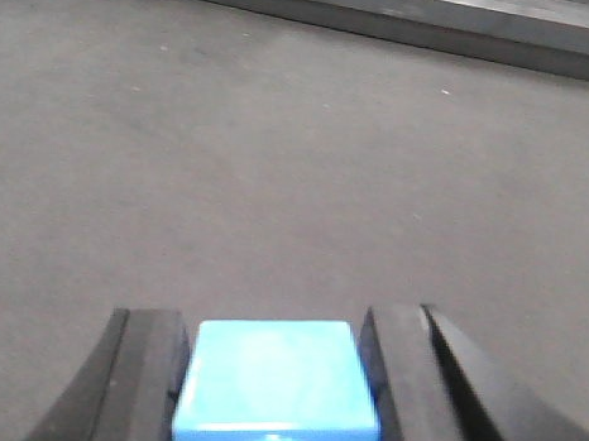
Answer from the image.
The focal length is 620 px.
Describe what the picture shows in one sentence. A bright light-blue, block-like object sits between two dark gripper fingers above a plain grey-brown surface, with a dark raised edge along the top right.
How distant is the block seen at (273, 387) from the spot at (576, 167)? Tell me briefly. About 74.7 centimetres apart.
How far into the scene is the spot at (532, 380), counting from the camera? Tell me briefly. Roughly 52.9 centimetres.
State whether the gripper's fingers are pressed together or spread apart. The gripper's fingers are spread apart, with an object between them.
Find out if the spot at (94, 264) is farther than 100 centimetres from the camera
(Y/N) N.
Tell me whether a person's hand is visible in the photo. No, there is no person's hand visible in the photo.
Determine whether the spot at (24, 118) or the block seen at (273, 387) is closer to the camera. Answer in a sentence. The block seen at (273, 387) is closest.
